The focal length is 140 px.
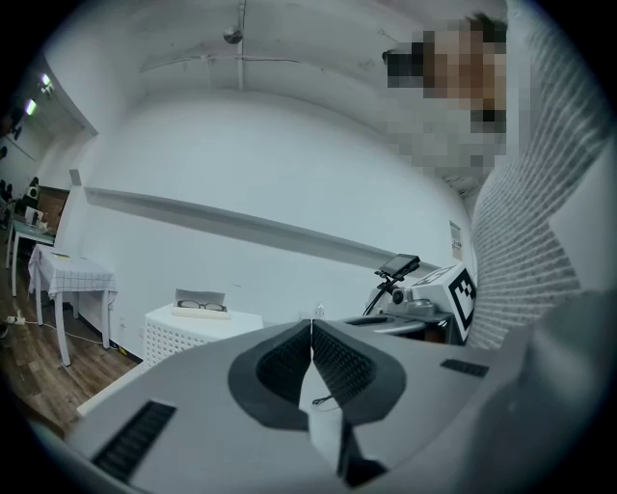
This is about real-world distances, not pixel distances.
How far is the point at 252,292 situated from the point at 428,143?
285.7 cm

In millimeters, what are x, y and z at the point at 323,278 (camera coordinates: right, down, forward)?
(113, 274, 1175)

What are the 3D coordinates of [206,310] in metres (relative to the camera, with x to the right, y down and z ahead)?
(-0.301, 0.191, 0.353)

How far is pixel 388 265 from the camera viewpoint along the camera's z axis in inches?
16.89

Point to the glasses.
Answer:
(198, 305)

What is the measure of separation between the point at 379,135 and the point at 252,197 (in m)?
1.858

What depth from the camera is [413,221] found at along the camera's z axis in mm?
1412

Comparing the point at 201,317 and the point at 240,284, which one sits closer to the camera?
the point at 201,317

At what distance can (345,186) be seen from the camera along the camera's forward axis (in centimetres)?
123.4

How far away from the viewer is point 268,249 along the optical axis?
3.595 feet

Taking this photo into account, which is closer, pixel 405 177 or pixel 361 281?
pixel 361 281

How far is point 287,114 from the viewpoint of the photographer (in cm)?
124.3

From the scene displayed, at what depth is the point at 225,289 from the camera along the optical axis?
0.976 metres

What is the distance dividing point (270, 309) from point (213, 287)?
0.465m

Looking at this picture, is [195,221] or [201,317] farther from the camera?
[195,221]

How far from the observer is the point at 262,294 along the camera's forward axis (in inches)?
41.04

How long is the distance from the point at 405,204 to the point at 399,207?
13.5 cm

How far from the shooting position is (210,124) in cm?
101.4
